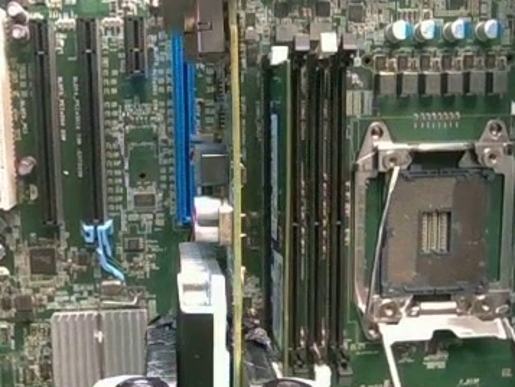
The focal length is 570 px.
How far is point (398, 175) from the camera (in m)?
0.260
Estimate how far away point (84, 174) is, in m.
0.257
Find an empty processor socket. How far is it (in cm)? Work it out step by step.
Position in the image: (432, 230)
Edge pixels: (439, 171), (439, 292)
Apparent size = 292 − 171 = 121 px
True size ≈ 5.8 cm
Distance from the camera = focal length × true size / apparent size = 570 × 5.8 / 121 = 27.3 cm
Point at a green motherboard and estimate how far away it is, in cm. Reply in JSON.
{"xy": [123, 163], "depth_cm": 25.7}
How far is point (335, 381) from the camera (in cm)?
26.3
